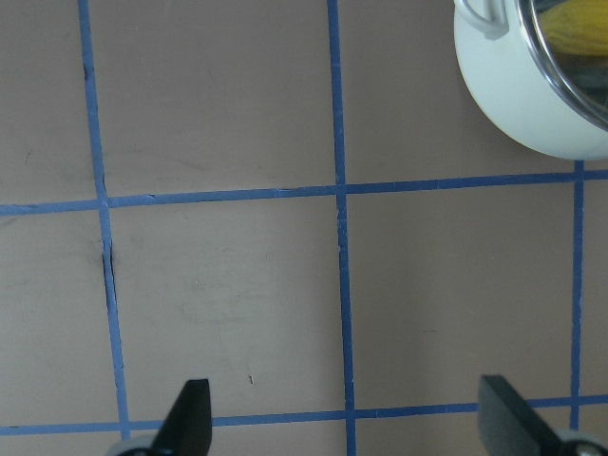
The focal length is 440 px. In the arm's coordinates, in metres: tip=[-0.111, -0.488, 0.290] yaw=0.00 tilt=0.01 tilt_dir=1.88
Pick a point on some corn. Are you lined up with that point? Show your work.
Corn: pixel (575, 26)
Going straight down, the gripper lands at: (320, 259)
Error right in the picture ≈ 0.196 m
Error up in the picture ≈ 0.197 m
Picture right, in the arm's axes = (cos(yaw), sin(yaw)) = (cos(0.00), sin(0.00)) = (1.000, 0.000)
Picture up, in the arm's axes = (-sin(yaw), cos(yaw)) = (0.000, 1.000)
Move = error right × picture right + error up × picture up = 0.196 × (1.000, 0.000) + 0.197 × (0.000, 1.000) = (0.196, 0.197) m
Target = tip + move = (-0.111, -0.488) + (0.196, 0.197) = (0.085, -0.291) m
Length of the move = √(0.196² + 0.197²) = 0.278 m
Lined up (within 0.02 m)? 0.278 ≥ 0.02, so no
